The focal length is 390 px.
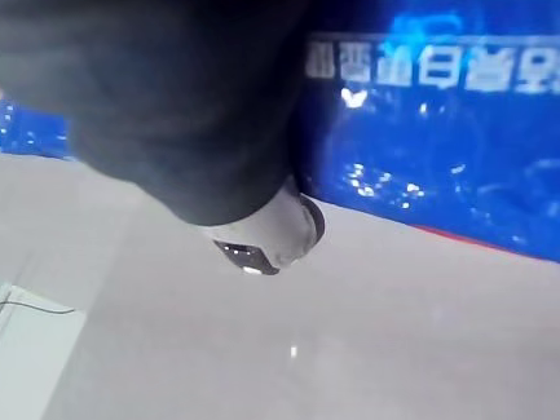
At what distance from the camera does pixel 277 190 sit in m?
0.095

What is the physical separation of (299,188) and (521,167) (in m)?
0.052

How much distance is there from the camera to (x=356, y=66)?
8.8 cm

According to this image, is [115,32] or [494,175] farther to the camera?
[494,175]

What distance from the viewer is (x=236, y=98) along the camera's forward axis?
7.1cm

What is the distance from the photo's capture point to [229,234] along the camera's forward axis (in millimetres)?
102

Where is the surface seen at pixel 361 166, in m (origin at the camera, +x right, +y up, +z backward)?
(0.019, 0.010, -0.089)

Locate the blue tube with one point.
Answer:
(519, 131)

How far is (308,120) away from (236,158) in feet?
0.065

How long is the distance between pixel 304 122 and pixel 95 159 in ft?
0.151

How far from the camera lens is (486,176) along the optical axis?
0.260 ft

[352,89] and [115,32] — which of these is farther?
[352,89]

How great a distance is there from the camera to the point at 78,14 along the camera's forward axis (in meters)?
0.057

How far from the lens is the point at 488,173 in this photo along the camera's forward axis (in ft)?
0.261

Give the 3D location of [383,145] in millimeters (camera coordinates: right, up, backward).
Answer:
(23, 14, -85)

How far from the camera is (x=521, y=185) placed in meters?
0.084

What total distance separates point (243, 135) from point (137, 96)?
0.80 inches
